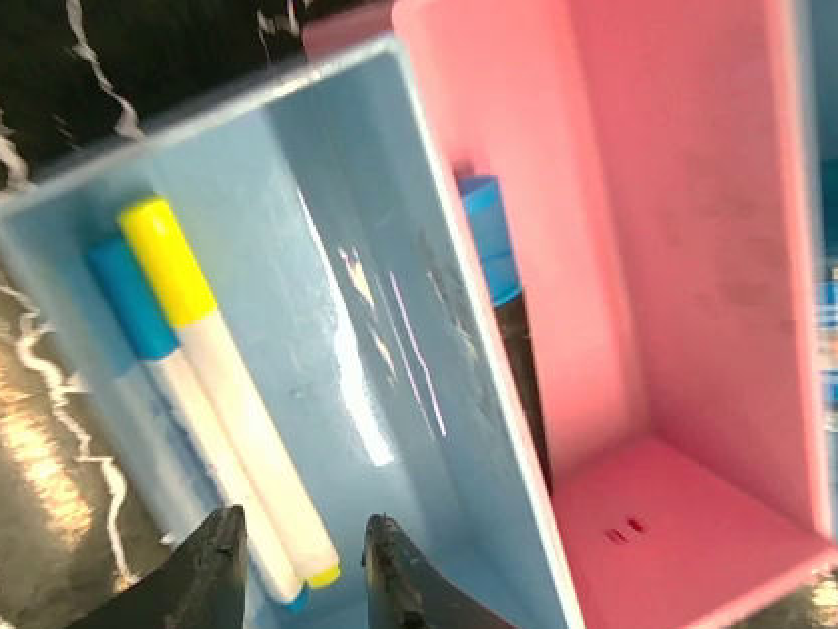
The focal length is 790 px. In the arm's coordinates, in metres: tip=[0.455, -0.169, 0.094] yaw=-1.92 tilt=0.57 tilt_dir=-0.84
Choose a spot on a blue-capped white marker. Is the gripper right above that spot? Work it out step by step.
Blue-capped white marker: pixel (127, 294)
Where the gripper would land: (235, 404)
Gap right in the picture ≈ -0.026 m
Gap up in the picture ≈ 0.032 m
Picture right, in the arm's axes = (cos(yaw), sin(yaw)) = (cos(-1.92), sin(-1.92)) = (-0.342, -0.940)
Picture up, in the arm's axes = (-sin(yaw), cos(yaw)) = (0.940, -0.342)
Move = gap right · picture right + gap up · picture up = -0.026 · (-0.342, -0.940) + 0.032 · (0.940, -0.342) = (0.039, 0.013) m
Goal = tip + move = (0.455, -0.169) + (0.039, 0.013) = (0.494, -0.156) m
Distance to move = √(0.039² + 0.013²) = 0.041 m
Lined up (within 0.02 m)? 0.041 ≥ 0.02, so no
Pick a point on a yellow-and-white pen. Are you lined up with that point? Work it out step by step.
Yellow-and-white pen: pixel (149, 226)
Where the gripper would land: (235, 404)
Gap right in the picture ≈ -0.021 m
Gap up in the picture ≈ 0.048 m
Picture right, in the arm's axes = (cos(yaw), sin(yaw)) = (cos(-1.92), sin(-1.92)) = (-0.342, -0.940)
Picture up, in the arm's axes = (-sin(yaw), cos(yaw)) = (0.940, -0.342)
Move = gap right · picture right + gap up · picture up = -0.021 · (-0.342, -0.940) + 0.048 · (0.940, -0.342) = (0.052, 0.003) m
Goal = tip + move = (0.455, -0.169) + (0.052, 0.003) = (0.507, -0.166) m
Distance to move = √(0.052² + 0.003²) = 0.052 m
Lined up (within 0.02 m)? 0.052 ≥ 0.02, so no
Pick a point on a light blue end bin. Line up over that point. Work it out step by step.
Light blue end bin: pixel (302, 179)
Where the gripper would land: (235, 404)
Gap right in the picture ≈ 0.020 m
Gap up in the picture ≈ 0.057 m
Picture right, in the arm's axes = (cos(yaw), sin(yaw)) = (cos(-1.92), sin(-1.92)) = (-0.342, -0.940)
Picture up, in the arm's axes = (-sin(yaw), cos(yaw)) = (0.940, -0.342)
Move = gap right · picture right + gap up · picture up = 0.020 · (-0.342, -0.940) + 0.057 · (0.940, -0.342) = (0.047, -0.038) m
Goal = tip + move = (0.455, -0.169) + (0.047, -0.038) = (0.502, -0.207) m
Distance to move = √(0.047² + (-0.038)²) = 0.060 m
Lined up to begin with (within 0.02 m)? 0.060 ≥ 0.02, so no
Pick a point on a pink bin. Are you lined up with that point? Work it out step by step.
Pink bin: pixel (609, 73)
Where the gripper would land: (235, 404)
Gap right in the picture ≈ 0.097 m
Gap up in the picture ≈ 0.084 m
Picture right, in the arm's axes = (cos(yaw), sin(yaw)) = (cos(-1.92), sin(-1.92)) = (-0.342, -0.940)
Picture up, in the arm's axes = (-sin(yaw), cos(yaw)) = (0.940, -0.342)
Move = gap right · picture right + gap up · picture up = 0.097 · (-0.342, -0.940) + 0.084 · (0.940, -0.342) = (0.046, -0.120) m
Goal = tip + move = (0.455, -0.169) + (0.046, -0.120) = (0.501, -0.289) m
Distance to move = √(0.046² + (-0.120)²) = 0.129 m
Lined up (within 0.02 m)? 0.129 ≥ 0.02, so no
